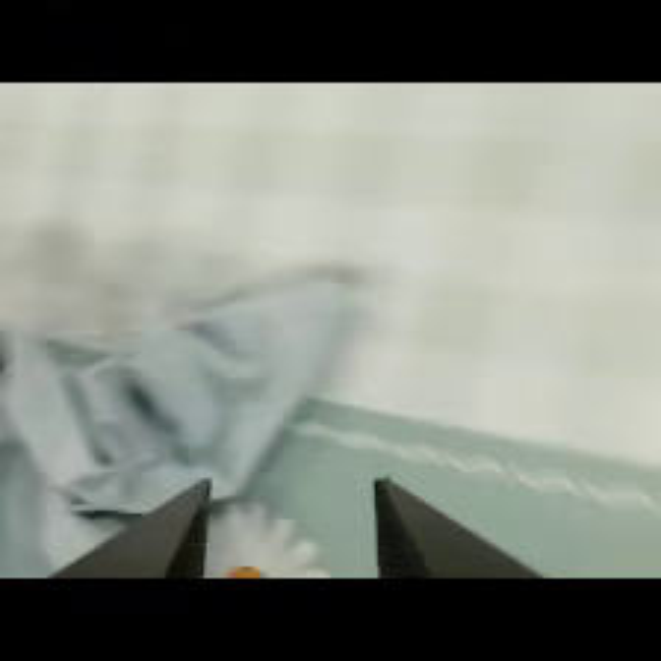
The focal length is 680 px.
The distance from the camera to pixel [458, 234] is 14.6 inches.
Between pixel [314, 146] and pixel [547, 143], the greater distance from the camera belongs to pixel [314, 146].
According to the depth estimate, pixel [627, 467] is 12.9 inches from the camera.
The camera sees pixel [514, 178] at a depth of 14.0 inches.
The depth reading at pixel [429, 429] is 14.9 inches.
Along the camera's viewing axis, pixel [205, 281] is 17.9 inches out.
